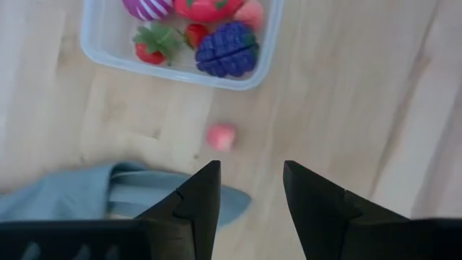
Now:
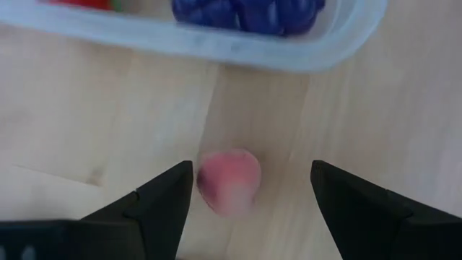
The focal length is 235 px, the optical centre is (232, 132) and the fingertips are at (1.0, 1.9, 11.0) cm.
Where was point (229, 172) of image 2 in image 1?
[218, 134]
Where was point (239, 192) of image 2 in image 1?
[226, 141]
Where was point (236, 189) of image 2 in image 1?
[224, 140]
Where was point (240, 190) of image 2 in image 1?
[226, 140]
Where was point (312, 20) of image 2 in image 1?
[253, 66]
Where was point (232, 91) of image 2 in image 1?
[221, 97]
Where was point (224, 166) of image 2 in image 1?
[216, 131]
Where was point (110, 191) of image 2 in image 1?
[163, 142]
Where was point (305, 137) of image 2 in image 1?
[257, 117]
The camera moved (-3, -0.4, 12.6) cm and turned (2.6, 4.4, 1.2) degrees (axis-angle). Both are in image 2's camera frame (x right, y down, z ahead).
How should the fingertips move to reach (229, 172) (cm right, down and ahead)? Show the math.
In image 1: (218, 134)
Lens distortion: small
Corrected for the turn = (218, 134) rotated by (-2.6, -4.4, -1.2) degrees = (200, 145)
Shift in x = 200 - 229 = -29 px
Pixels from centre = 200 - 232 = -32 px
Depth = (focal length × move right - pixels from centre × move ahead) / shift = (235 × (-3) - (-32) × 12.6) / (-29) = (-705 - (-403.2)) / (-29) = -301.8 / (-29) = 10.4 cm
Right of the camera = (x - centre x) × depth / focal length = (229 - 232) × 10.4 / 235 = -0.1 cm
Down from the camera = (y - centre y) × depth / focal length = (172 - 132) × 10.4 / 235 = 1.8 cm
Offset = (right, down, depth) - fingertips = (-0.1, 1.8, 10.4) - (1.0, 1.9, 11.0) = (-1.1, -0.1, -0.6) cm
Between the fingers? yes
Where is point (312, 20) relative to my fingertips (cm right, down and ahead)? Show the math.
In image 1: (253, 66)
Lens distortion: small
Corrected for the turn = (253, 66) rotated by (-2.6, -4.4, -1.2) degrees = (234, 77)
Shift in x = 234 - 312 = -78 px
Pixels from centre = 234 - 232 = 2 px
Depth = (focal length × move right - pixels from centre × move ahead) / shift = (235 × (-3) - 2 × 12.6) / (-78) = (-705 - 25.2) / (-78) = -730.2 / (-78) = 9.4 cm
Right of the camera = (x - centre x) × depth / focal length = (312 - 232) × 9.4 / 235 = 3.2 cm
Down from the camera = (y - centre y) × depth / focal length = (20 - 132) × 9.4 / 235 = -4.5 cm
Offset = (right, down, depth) - fingertips = (3.2, -4.5, 9.4) - (1.0, 1.9, 11.0) = (2.2, -6.4, -1.6) cm
Between the fingers? no
